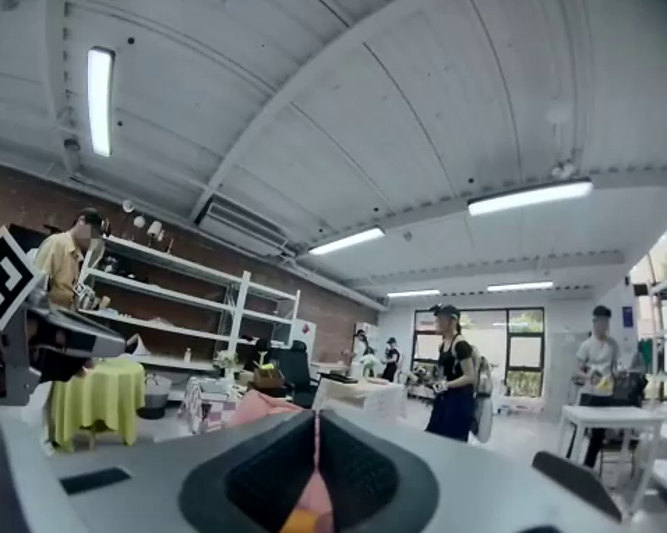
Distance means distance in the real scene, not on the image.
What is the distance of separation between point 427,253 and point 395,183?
67.91 inches

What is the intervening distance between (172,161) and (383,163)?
2.332 meters

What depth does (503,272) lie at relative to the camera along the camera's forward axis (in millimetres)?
3155

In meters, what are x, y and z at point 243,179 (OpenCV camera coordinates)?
(-1.061, -1.081, 2.379)

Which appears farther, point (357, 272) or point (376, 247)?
point (357, 272)

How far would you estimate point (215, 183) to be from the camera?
2109 millimetres

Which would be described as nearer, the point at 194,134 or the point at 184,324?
the point at 194,134

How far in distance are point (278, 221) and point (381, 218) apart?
1.514 metres

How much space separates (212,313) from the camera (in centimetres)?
285.3

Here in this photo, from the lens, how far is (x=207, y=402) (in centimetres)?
95.2

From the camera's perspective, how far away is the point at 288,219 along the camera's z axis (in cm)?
312.6

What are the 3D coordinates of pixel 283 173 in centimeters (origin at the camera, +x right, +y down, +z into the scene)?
(-53.8, -105.0, 227.7)

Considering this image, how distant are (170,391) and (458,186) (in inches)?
161.73

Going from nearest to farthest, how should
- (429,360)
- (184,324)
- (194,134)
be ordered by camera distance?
(194,134) < (184,324) < (429,360)

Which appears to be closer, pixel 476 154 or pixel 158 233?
pixel 476 154

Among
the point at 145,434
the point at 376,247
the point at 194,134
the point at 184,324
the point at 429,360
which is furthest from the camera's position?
the point at 429,360

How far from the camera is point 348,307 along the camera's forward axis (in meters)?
5.211

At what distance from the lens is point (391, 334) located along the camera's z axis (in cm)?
503.3

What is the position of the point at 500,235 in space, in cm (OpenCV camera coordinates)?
(234.0, -51.8, 259.0)

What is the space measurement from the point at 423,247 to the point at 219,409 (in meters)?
3.416

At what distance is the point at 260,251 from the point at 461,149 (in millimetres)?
3065

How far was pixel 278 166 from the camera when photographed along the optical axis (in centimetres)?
218.3

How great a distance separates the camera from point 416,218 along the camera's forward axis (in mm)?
2456
